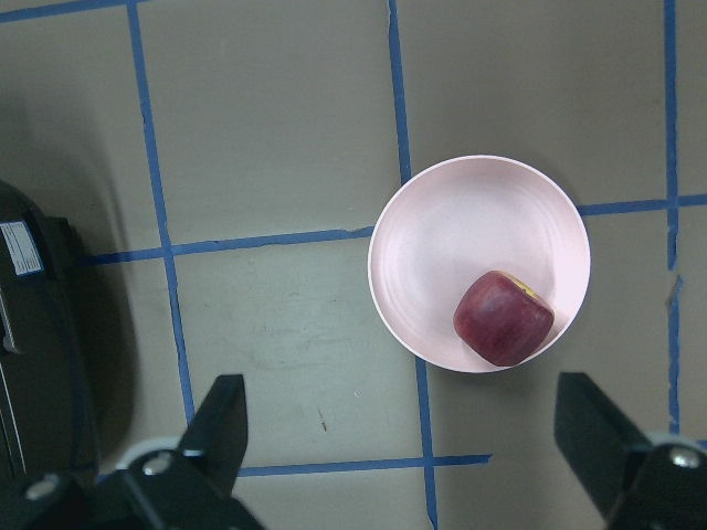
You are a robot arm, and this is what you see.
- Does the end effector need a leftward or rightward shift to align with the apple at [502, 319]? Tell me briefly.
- Right, judging by the image.
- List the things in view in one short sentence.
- There is a pale round plate, a dark red apple-like object, blue tape lines, a black object on the left and black gripper fingers.
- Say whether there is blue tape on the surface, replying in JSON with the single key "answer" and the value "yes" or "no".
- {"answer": "yes"}
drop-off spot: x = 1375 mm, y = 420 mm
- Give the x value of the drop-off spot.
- 1375 mm
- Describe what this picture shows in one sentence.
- A robot's gripper is held above a flat surface marked with a grid of blue tape, where a dark red, apple-like object sits on a round pale plate and a black object stands at the left edge.
